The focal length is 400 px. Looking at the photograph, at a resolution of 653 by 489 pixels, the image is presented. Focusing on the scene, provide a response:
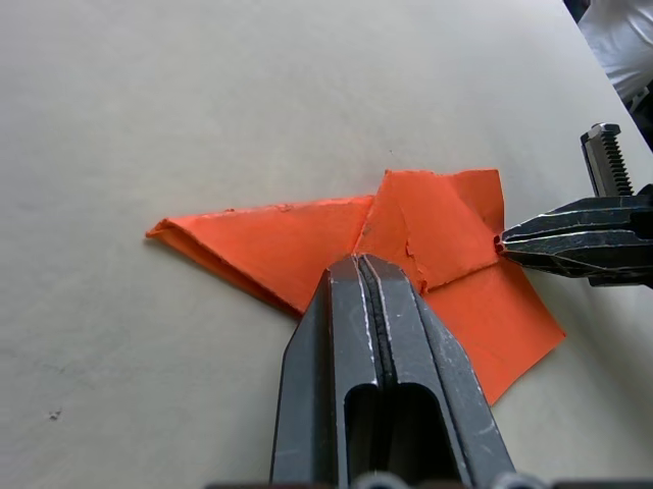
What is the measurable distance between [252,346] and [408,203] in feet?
0.215

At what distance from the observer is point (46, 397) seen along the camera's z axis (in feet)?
0.223

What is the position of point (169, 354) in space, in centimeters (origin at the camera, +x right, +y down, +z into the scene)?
(-3.2, 2.3, 8.1)

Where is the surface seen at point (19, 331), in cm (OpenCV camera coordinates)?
(-5.3, 1.6, 6.9)

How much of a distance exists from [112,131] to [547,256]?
0.155 metres

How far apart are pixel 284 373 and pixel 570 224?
14.6 cm

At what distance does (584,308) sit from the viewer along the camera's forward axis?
0.637 feet

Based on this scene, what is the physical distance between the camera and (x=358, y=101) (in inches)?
6.05

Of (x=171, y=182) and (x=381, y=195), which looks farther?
(x=381, y=195)

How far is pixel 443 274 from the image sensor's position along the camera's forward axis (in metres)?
0.128

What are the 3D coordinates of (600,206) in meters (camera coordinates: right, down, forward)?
(0.112, -0.014, 0.162)

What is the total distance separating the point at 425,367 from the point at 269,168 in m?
0.072

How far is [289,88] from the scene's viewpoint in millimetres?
133

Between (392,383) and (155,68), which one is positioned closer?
(392,383)

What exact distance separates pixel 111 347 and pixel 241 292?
27mm

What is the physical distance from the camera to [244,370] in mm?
88

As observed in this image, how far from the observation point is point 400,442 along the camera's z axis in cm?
6.3

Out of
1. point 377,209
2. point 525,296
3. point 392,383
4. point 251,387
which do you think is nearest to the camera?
point 392,383

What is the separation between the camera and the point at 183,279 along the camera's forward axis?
0.088 m

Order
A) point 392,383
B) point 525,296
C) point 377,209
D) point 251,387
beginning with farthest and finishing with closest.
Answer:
1. point 525,296
2. point 377,209
3. point 251,387
4. point 392,383

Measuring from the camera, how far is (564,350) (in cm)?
16.3

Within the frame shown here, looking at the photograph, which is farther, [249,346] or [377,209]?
[377,209]
